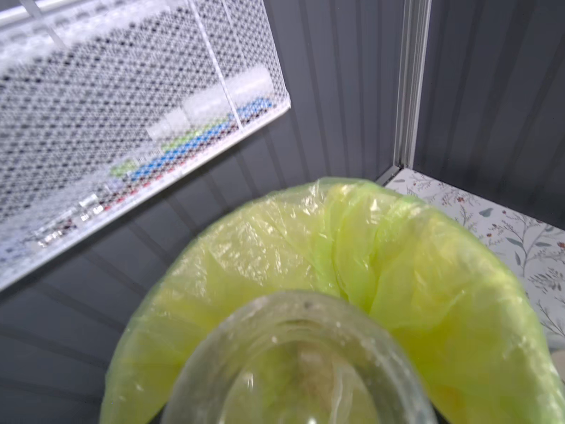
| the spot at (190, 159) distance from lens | 20.3 centimetres |
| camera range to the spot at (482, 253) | 15.0 centimetres |
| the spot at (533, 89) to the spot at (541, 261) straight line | 27.4 centimetres |
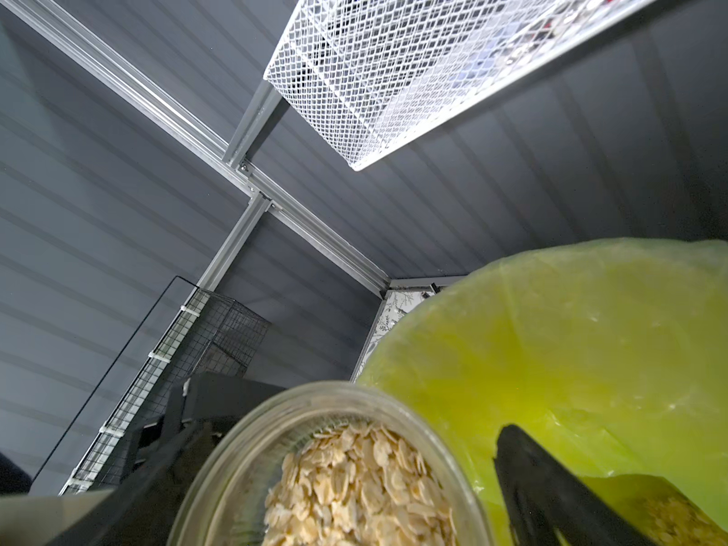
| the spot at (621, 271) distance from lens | 14.8 centimetres |
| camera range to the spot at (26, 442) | 44.4 centimetres |
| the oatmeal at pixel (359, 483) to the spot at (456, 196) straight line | 40.9 centimetres |
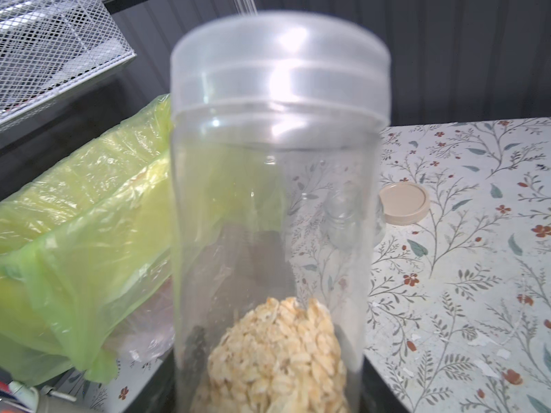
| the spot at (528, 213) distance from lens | 32.9 centimetres |
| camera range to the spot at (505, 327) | 25.7 centimetres |
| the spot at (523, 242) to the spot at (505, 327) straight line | 11.5 centimetres |
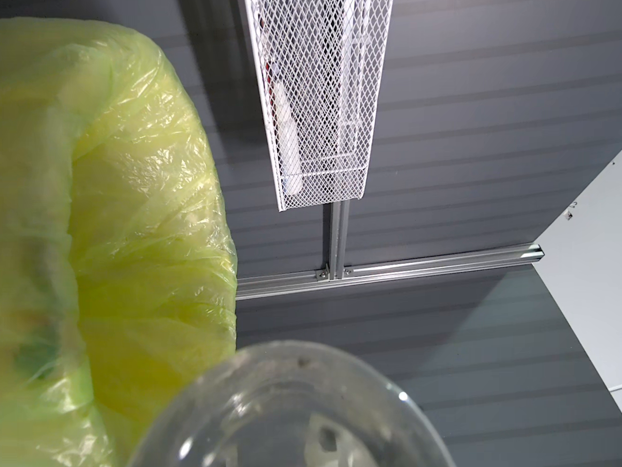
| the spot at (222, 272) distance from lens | 34.3 centimetres |
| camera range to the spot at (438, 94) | 45.3 centimetres |
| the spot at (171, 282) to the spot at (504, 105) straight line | 50.4 centimetres |
